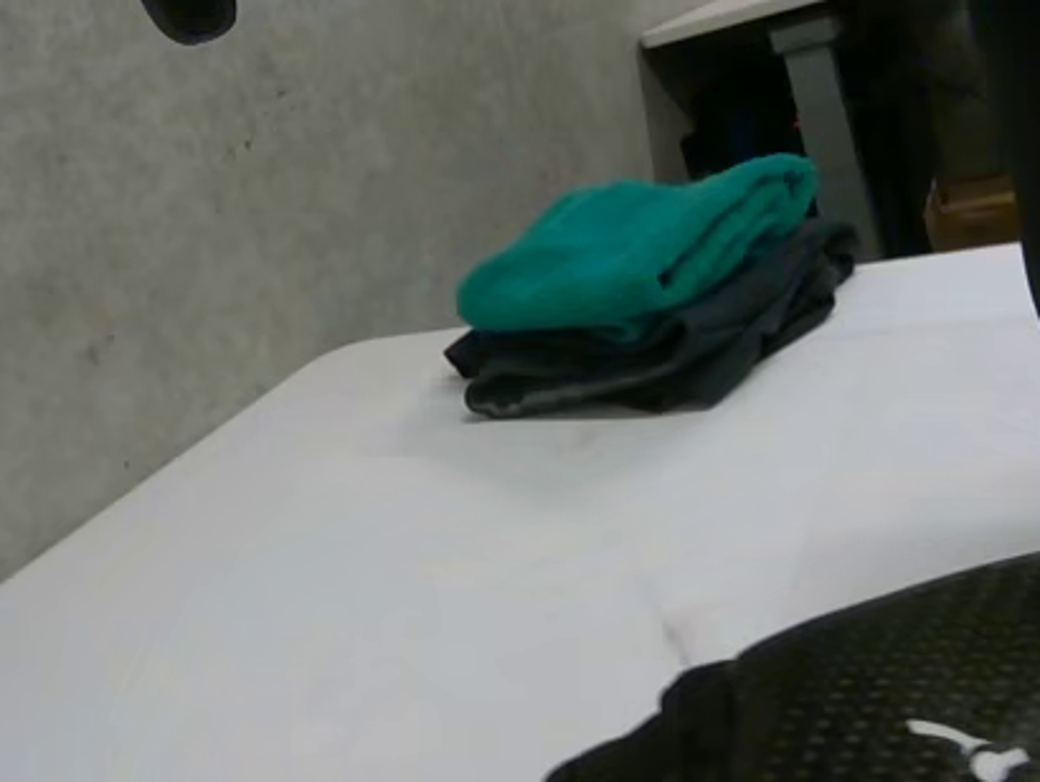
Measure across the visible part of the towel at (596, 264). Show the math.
Physical size ≈ 22.8 cm
Opposite edges: (461, 288), (793, 230)
Size in pixels = √((793 − 461)² + (288 − 230)²) = 337 px
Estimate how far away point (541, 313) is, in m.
0.63
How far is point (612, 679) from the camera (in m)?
0.38
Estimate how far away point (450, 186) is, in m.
1.20
